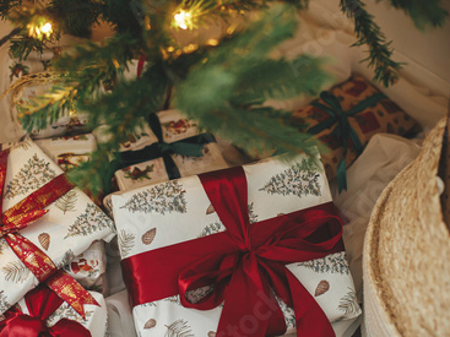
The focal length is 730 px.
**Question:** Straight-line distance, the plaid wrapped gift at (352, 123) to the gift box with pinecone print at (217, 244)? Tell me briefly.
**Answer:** Best guess: 0.323 meters.

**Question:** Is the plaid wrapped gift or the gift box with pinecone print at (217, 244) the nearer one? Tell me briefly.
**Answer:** Closer: the gift box with pinecone print

